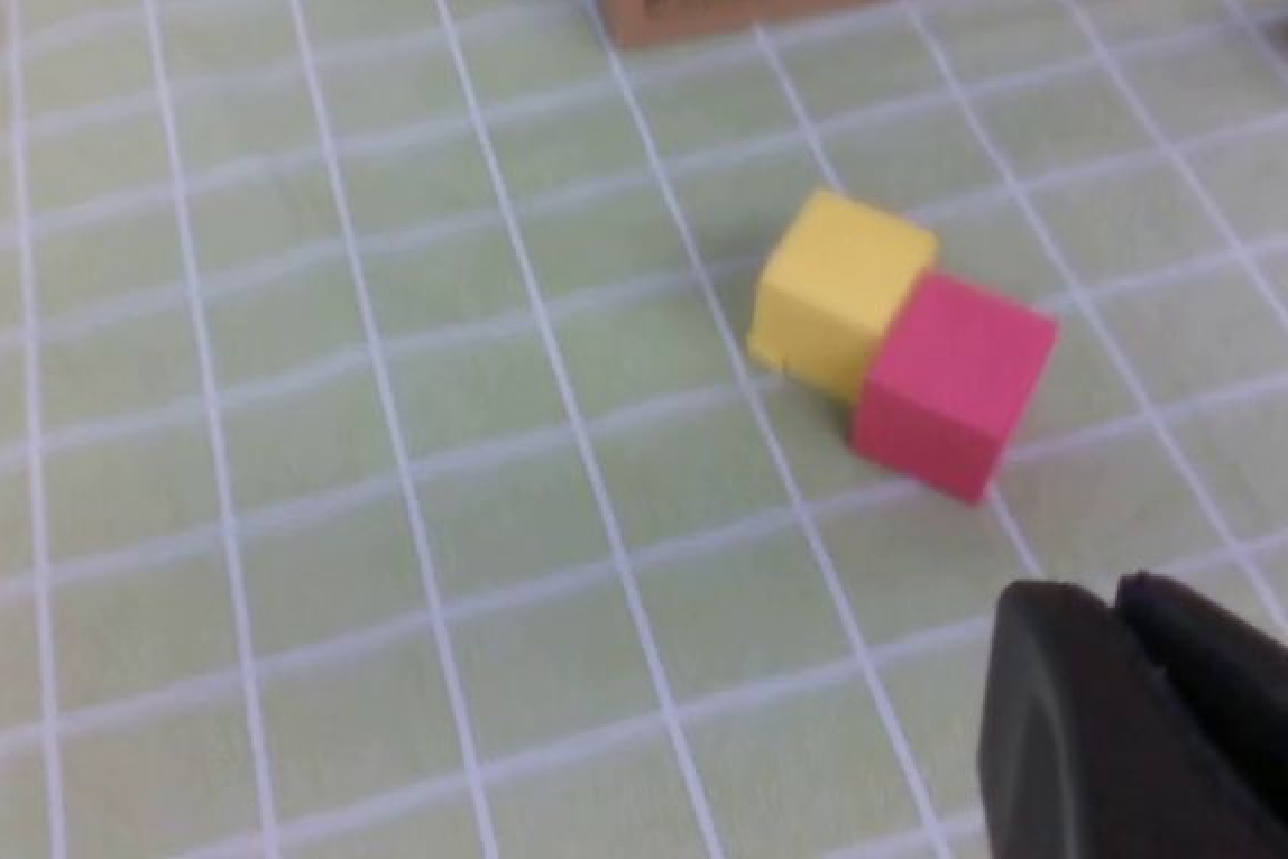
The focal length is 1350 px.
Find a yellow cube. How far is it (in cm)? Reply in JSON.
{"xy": [835, 281], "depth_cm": 35.0}
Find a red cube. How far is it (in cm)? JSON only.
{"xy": [961, 359], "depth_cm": 33.4}
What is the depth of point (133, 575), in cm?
35.7
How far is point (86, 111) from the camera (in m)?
0.453
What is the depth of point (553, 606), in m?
0.344
